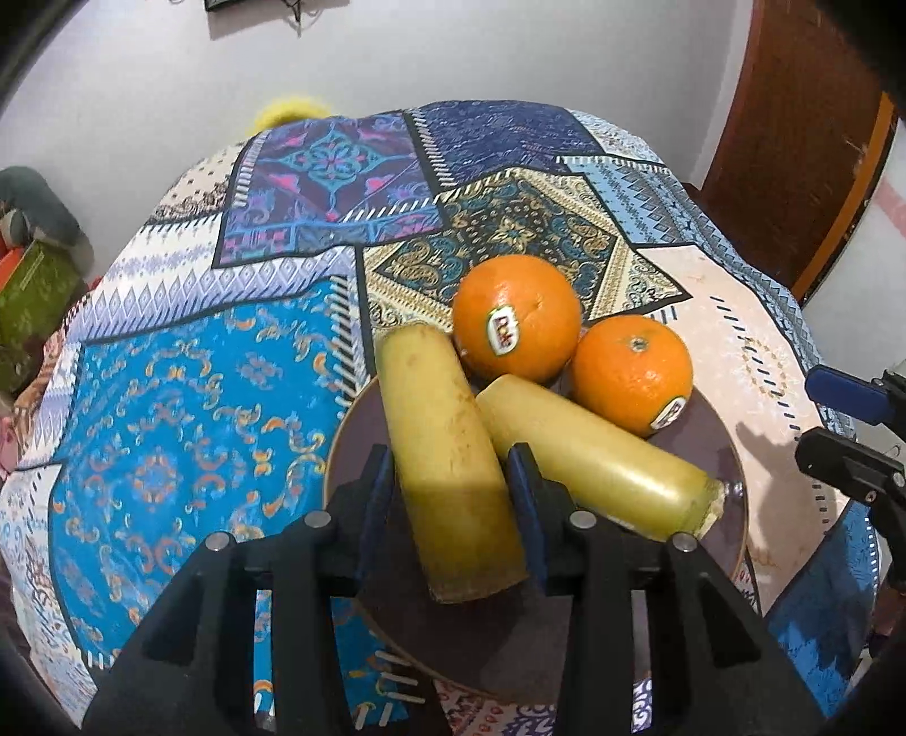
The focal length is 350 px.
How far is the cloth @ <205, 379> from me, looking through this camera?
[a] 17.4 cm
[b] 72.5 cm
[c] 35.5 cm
a
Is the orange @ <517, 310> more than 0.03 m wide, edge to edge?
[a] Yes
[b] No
a
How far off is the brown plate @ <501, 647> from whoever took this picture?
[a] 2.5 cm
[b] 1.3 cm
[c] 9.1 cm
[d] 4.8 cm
c
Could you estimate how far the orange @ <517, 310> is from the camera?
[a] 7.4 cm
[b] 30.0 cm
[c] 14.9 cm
c
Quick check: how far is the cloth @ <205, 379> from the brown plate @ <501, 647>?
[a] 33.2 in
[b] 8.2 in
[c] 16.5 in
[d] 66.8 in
b
